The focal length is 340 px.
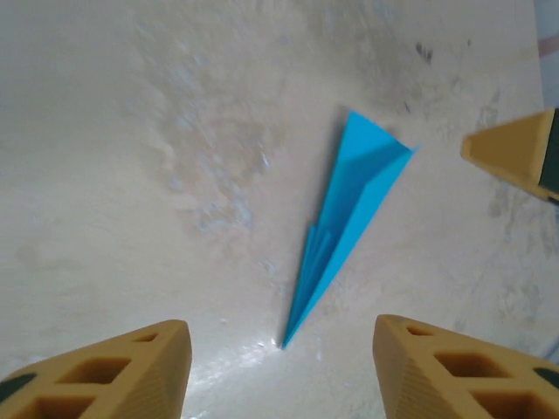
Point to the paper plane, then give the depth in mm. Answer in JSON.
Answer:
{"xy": [349, 218], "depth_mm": 270}

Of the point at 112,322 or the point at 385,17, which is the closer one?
the point at 112,322

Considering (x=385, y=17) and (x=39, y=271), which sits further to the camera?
(x=385, y=17)

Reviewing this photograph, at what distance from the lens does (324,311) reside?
27.8 centimetres

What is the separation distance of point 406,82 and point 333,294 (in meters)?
0.227

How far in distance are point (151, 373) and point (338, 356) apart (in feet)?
0.811

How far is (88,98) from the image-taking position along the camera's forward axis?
189 mm

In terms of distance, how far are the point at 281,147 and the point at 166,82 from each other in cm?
9.3

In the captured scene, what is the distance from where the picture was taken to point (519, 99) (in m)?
0.491

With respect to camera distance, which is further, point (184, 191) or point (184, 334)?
point (184, 191)

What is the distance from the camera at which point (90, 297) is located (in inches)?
7.35

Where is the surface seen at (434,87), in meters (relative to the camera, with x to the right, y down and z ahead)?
(0.176, -0.133, 0.375)

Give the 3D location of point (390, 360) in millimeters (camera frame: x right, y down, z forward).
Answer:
(28, 37, 81)

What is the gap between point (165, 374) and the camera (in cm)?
7.6

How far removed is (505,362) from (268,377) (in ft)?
0.695

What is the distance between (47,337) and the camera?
0.175m

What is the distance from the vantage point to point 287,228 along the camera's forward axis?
261 millimetres

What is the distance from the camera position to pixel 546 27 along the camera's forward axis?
0.537 metres
